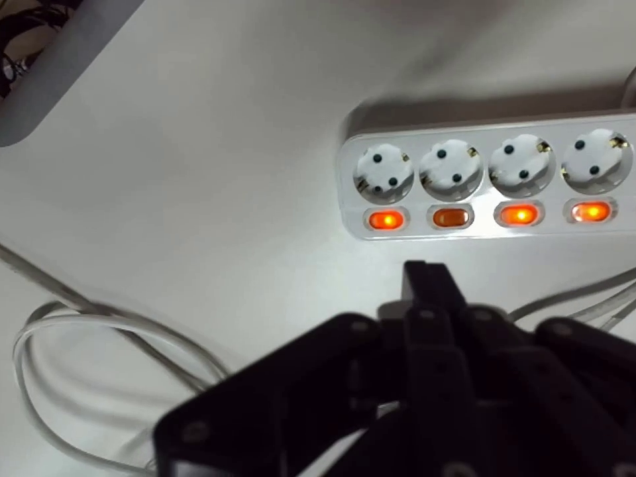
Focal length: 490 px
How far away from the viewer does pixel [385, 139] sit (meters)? Roughly 0.306 meters.
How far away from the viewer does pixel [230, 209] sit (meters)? Roughly 0.379 meters.
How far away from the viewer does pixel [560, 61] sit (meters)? Roughly 0.307 meters.
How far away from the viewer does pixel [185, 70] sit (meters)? Roughly 0.350 meters.
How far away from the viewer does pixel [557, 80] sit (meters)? Roughly 0.311 meters.
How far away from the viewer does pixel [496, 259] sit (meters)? Roughly 0.356 meters.
